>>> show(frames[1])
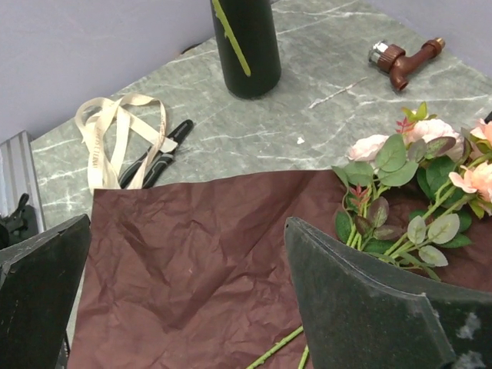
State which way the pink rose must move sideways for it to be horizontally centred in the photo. Left.
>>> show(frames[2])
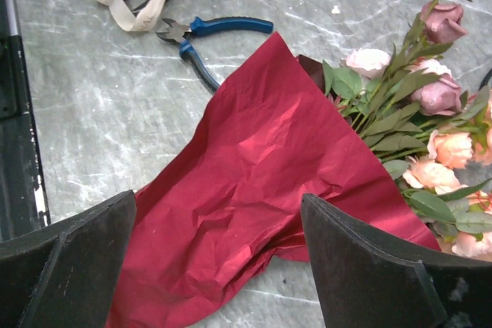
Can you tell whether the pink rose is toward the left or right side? Right.
